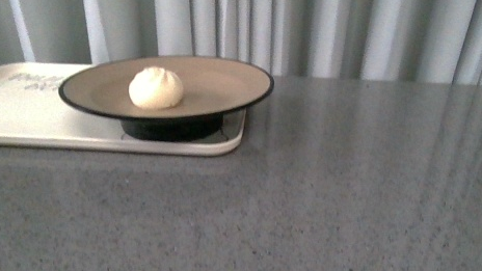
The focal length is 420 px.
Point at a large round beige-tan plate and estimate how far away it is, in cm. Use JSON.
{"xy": [218, 85], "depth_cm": 50.8}
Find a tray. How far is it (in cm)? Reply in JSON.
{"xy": [8, 106], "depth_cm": 52.8}
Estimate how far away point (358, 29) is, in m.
0.66
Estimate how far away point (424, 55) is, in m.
0.66
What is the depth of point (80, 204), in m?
0.33
